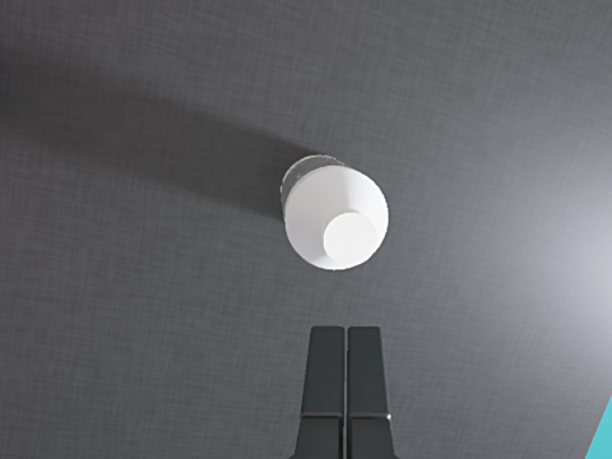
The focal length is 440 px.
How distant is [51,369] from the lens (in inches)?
16.27

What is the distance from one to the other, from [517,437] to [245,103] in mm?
463

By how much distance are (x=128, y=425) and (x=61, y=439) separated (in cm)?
6.0

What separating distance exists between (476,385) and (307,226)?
1.037 ft

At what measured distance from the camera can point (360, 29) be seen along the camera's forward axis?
36.3 centimetres

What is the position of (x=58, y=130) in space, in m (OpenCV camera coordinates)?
(-0.196, -0.079, 0.366)

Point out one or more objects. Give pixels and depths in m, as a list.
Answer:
- bottle [324,202]: 0.259 m

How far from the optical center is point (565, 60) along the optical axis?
1.253ft

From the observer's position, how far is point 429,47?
0.371 meters

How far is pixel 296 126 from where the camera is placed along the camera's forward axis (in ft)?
1.241

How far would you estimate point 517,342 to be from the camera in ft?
1.472

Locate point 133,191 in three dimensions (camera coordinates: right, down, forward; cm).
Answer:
(-14.4, -3.2, 38.1)

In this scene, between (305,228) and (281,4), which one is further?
(281,4)

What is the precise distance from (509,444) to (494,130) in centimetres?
35.3

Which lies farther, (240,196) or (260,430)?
(260,430)

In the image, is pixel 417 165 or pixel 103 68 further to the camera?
pixel 417 165

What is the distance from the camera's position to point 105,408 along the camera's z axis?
0.427m

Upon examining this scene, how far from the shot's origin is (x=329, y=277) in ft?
1.357
